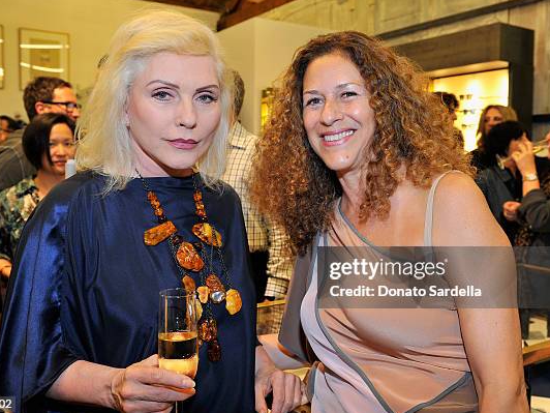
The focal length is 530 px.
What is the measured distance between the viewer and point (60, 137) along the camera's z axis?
292cm

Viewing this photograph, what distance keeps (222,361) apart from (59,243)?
48 centimetres

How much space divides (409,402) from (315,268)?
1.40ft

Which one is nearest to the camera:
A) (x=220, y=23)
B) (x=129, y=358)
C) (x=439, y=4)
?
(x=129, y=358)

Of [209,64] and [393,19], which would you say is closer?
[209,64]

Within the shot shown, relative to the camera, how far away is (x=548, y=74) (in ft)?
20.6

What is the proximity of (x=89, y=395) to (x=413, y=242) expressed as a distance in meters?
0.82

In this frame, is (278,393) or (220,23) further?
(220,23)

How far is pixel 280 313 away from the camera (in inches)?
79.8

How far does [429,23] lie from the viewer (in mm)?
7358

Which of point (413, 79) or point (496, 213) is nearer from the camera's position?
point (413, 79)

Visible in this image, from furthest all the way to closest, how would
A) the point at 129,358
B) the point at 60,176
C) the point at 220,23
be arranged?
the point at 220,23, the point at 60,176, the point at 129,358

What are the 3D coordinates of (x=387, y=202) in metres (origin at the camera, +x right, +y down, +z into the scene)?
(0.29, -0.01, 1.39)

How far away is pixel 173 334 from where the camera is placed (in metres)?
1.02

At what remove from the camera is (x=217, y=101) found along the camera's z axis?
4.24 feet

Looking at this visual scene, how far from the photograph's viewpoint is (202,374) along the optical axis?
128 centimetres

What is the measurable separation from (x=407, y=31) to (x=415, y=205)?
23.0ft

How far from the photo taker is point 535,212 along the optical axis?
3118mm

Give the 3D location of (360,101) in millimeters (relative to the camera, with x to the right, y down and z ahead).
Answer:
(224, -275, 1410)

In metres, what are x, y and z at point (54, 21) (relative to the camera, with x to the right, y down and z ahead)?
(-3.61, -3.03, 8.62)

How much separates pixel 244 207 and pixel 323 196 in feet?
4.72

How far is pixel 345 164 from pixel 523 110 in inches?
219

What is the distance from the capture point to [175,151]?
1.22m
